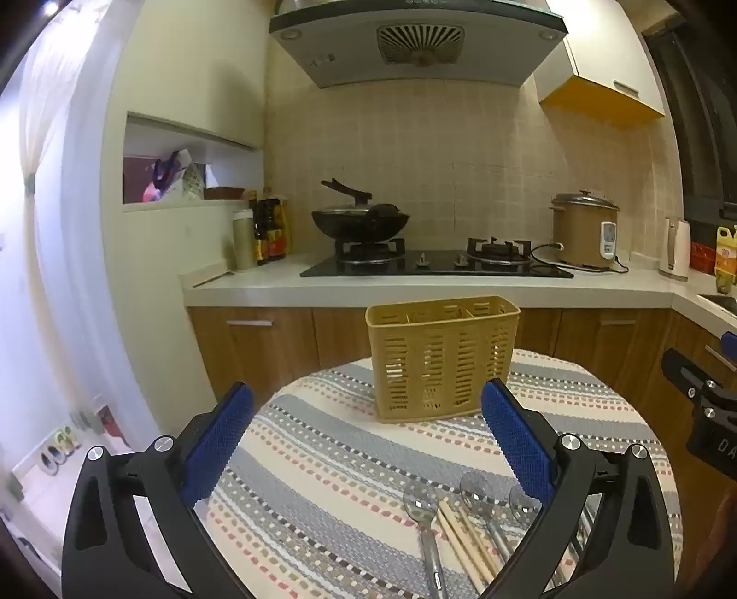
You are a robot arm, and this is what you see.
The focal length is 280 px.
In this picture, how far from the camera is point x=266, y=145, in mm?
Approx. 1069 mm
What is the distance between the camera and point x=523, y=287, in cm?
Approx. 54.0 cm
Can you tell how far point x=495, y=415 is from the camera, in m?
Approx. 0.094 m
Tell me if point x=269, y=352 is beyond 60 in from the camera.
No
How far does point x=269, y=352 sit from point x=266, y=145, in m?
Approx. 0.936 m
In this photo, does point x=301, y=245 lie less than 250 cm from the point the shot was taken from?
Yes
